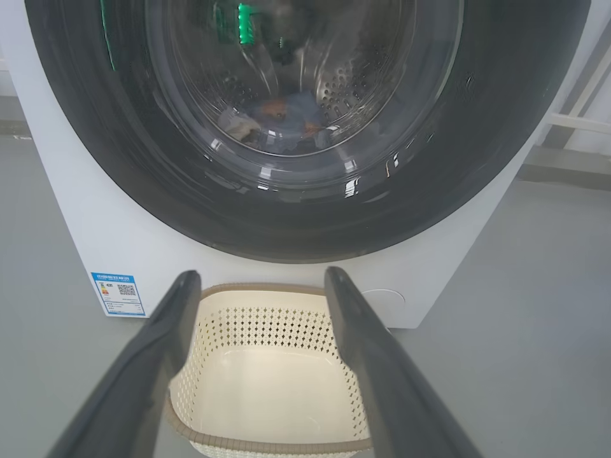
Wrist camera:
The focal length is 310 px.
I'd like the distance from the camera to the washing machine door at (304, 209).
37.4 centimetres
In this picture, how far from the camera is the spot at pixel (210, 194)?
34.7 centimetres
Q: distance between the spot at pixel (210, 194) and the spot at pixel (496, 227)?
91.2 centimetres
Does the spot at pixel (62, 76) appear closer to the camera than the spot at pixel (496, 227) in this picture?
yes
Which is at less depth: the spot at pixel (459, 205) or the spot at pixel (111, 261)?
the spot at pixel (459, 205)
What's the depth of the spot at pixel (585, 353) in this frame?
64.6 centimetres
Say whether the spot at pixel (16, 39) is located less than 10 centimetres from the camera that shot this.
no
